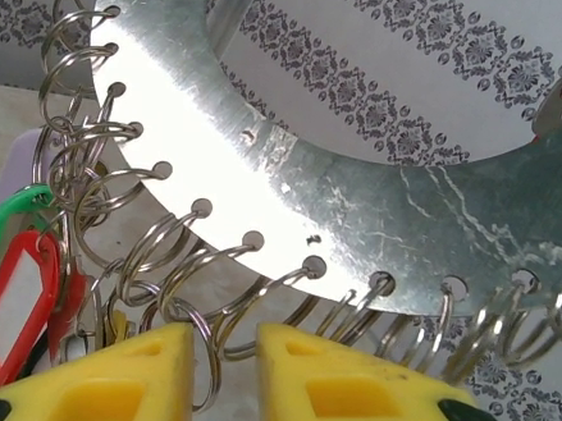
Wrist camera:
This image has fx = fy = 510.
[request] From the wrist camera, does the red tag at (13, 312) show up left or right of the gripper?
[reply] I'm going with left.
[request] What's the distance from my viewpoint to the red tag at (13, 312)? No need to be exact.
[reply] Roughly 12 centimeters from the viewpoint.
